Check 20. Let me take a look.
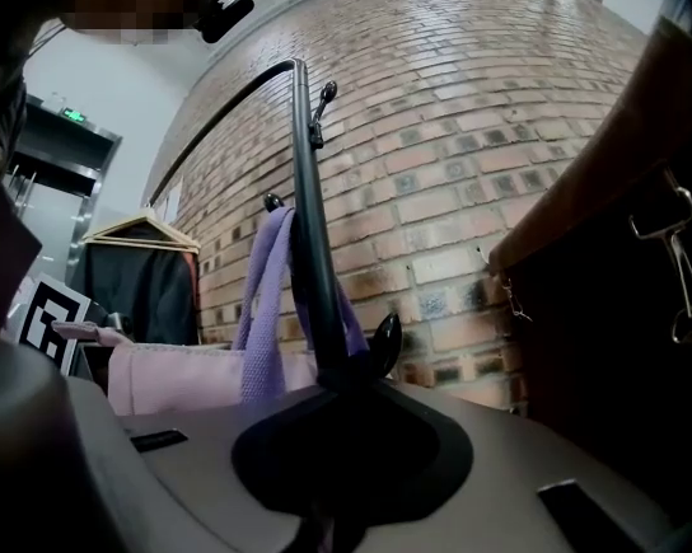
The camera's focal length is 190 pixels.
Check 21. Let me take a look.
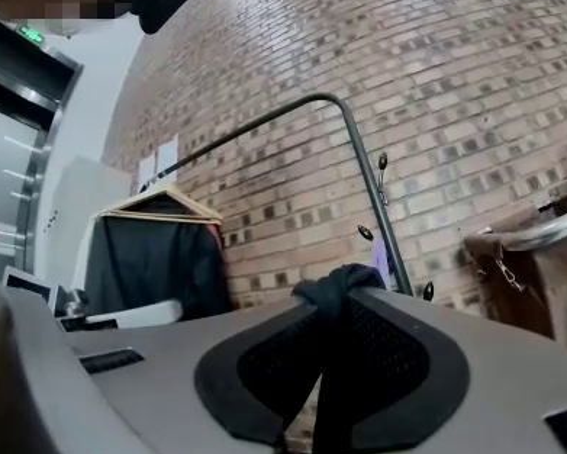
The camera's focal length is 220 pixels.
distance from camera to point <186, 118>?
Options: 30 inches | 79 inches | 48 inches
48 inches
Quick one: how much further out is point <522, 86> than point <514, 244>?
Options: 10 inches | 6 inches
6 inches
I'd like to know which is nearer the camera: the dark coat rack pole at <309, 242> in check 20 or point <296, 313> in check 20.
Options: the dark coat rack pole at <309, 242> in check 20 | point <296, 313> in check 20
the dark coat rack pole at <309, 242> in check 20
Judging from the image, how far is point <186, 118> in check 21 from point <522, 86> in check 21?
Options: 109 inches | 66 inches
66 inches
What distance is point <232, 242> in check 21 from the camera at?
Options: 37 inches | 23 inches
37 inches
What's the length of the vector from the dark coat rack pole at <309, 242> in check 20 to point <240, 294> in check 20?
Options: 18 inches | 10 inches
18 inches
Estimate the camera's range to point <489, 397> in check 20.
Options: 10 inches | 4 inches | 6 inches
10 inches
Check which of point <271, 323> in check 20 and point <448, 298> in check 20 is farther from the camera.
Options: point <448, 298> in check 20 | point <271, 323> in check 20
point <448, 298> in check 20
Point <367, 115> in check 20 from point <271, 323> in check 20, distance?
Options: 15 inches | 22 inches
22 inches
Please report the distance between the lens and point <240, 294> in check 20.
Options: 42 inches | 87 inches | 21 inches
21 inches
